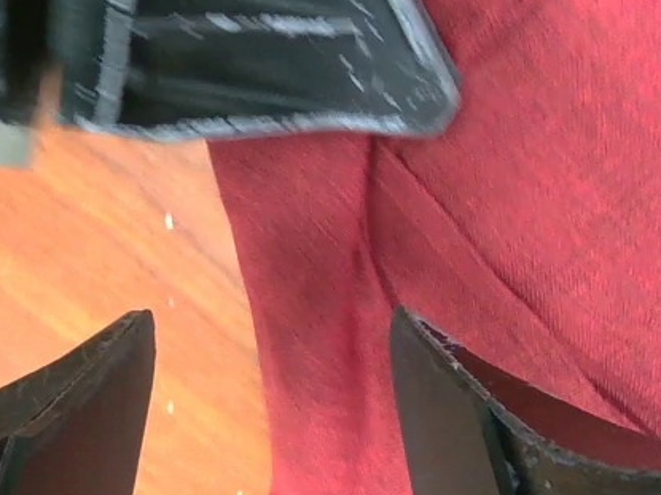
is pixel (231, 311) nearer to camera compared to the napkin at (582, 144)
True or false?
False
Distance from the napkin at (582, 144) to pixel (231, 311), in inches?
4.5in
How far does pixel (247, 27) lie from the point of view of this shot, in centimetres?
11.6cm
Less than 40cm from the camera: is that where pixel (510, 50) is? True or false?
True
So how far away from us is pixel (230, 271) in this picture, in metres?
0.200m
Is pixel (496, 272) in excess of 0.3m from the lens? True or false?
False
